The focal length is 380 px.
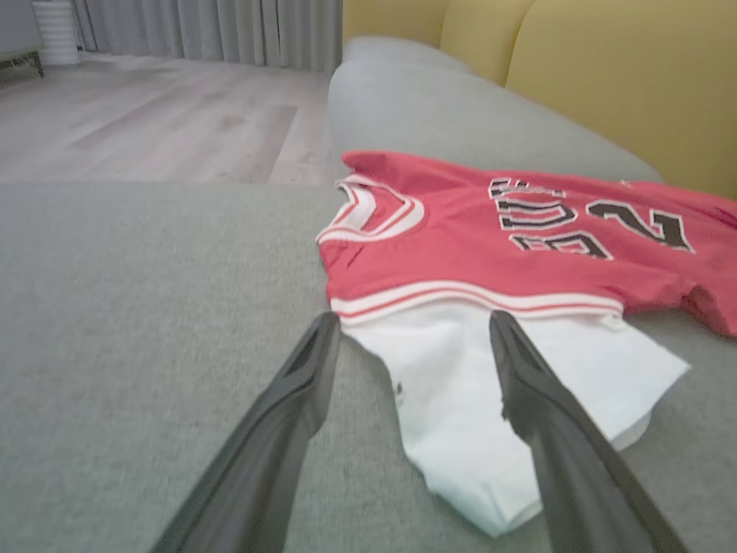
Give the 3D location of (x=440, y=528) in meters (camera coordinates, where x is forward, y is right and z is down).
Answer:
(0.121, 0.024, 0.086)

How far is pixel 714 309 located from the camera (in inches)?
7.48

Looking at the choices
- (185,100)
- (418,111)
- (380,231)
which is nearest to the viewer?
(380,231)

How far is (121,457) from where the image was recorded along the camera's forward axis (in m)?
0.138

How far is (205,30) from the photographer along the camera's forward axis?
3.086 meters

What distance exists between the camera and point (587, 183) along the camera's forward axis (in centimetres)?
33.7

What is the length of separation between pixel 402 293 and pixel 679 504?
148 mm

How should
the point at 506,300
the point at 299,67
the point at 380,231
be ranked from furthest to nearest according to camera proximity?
the point at 299,67 → the point at 380,231 → the point at 506,300

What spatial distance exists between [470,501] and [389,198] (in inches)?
9.82

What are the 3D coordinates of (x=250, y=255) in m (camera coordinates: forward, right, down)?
(0.245, -0.073, -0.013)

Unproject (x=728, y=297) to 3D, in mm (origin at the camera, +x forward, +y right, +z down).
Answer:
(199, 219, 12)

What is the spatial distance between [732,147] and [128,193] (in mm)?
849

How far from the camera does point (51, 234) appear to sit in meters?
0.266

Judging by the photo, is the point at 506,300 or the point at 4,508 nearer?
the point at 4,508

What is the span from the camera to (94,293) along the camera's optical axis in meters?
0.211

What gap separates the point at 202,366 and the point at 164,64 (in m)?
3.400

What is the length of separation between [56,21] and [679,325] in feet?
11.048

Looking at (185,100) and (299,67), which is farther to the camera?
(299,67)

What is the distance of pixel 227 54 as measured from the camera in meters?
3.183

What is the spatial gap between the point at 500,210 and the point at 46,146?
1.717 meters

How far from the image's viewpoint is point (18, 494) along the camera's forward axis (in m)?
0.127

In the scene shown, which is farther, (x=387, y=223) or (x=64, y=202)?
(x=64, y=202)

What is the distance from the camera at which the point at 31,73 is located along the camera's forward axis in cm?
234.1
